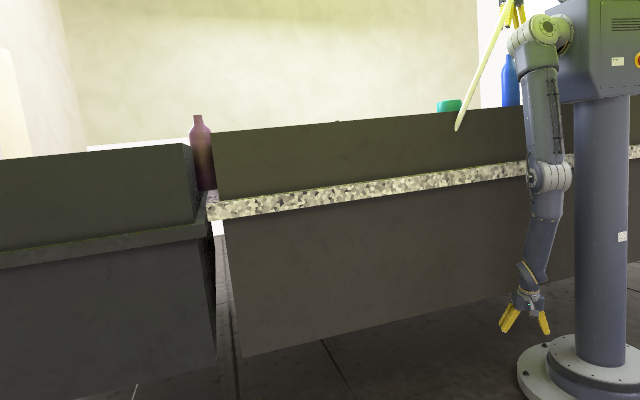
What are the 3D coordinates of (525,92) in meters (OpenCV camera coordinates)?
(0.638, -0.334, 1.153)

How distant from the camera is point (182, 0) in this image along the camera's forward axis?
15.524 ft

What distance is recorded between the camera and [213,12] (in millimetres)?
4846

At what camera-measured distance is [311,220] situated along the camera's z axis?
1.21m

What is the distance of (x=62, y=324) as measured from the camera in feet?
3.42

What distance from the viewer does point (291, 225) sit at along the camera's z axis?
119.2 cm

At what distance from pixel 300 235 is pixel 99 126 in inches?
176.48

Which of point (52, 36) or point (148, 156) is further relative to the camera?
point (52, 36)

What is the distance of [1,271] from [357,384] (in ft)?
4.27

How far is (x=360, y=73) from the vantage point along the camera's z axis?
17.979 feet

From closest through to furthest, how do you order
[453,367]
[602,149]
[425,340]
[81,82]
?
[602,149] < [453,367] < [425,340] < [81,82]

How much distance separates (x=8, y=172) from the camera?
0.97 m

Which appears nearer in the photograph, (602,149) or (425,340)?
(602,149)

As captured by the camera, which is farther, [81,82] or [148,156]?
[81,82]

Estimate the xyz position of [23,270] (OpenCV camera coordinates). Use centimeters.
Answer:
(-80.0, 19.0, 100.3)

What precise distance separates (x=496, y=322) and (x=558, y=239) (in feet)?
2.16

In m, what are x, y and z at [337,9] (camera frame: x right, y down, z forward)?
(0.249, -2.708, 5.281)

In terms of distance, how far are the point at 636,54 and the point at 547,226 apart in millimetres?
603

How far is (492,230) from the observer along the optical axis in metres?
1.41

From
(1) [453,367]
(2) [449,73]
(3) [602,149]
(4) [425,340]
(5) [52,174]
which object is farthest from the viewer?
(2) [449,73]

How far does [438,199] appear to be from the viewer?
4.359 feet

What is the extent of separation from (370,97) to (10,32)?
4150mm

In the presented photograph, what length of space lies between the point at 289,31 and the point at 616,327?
4.96 meters
